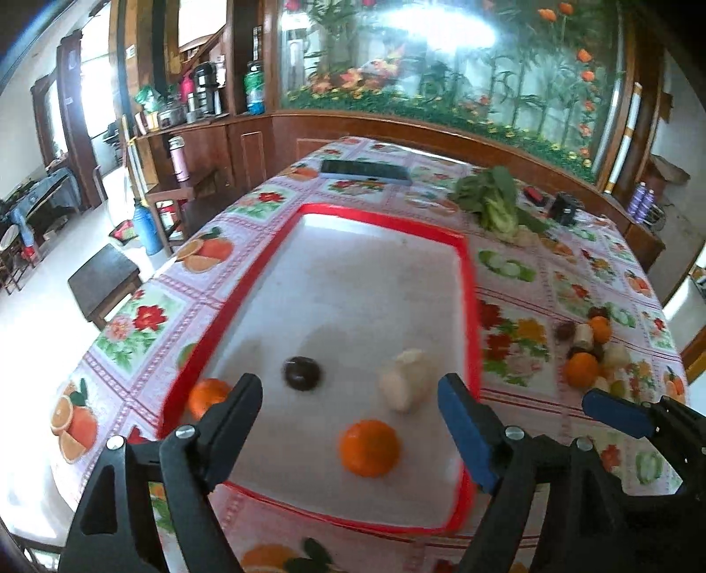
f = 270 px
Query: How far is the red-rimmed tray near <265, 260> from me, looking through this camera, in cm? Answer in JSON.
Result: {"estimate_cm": 25.7}
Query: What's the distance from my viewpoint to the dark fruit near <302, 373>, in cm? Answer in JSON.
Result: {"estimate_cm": 17.7}
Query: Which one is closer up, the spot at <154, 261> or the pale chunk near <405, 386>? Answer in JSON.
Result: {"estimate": "pale chunk near <405, 386>"}
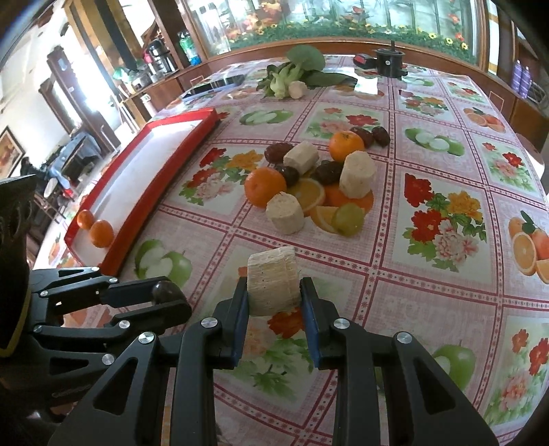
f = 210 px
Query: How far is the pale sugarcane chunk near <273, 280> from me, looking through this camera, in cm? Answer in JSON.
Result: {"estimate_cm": 10.5}
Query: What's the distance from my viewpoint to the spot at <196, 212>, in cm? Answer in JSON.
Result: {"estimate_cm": 20.7}
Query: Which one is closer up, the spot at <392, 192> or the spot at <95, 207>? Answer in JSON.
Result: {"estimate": "spot at <392, 192>"}
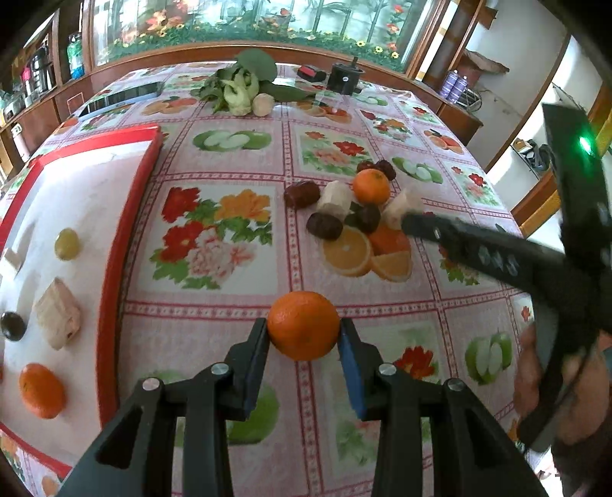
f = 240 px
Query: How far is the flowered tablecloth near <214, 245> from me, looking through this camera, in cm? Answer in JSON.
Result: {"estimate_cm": 15.6}
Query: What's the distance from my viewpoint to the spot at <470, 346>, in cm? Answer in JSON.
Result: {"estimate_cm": 15.8}
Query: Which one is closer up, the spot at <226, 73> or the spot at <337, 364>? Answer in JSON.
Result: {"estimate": "spot at <337, 364>"}
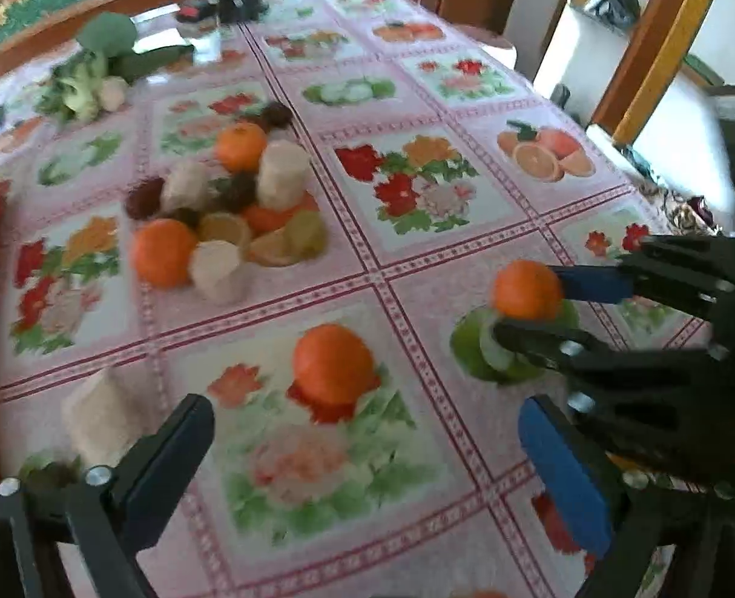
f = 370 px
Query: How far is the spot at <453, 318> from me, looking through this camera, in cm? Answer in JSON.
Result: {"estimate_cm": 18.9}
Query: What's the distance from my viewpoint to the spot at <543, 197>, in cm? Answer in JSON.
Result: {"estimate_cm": 24.0}
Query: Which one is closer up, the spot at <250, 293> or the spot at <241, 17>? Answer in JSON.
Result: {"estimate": "spot at <250, 293>"}
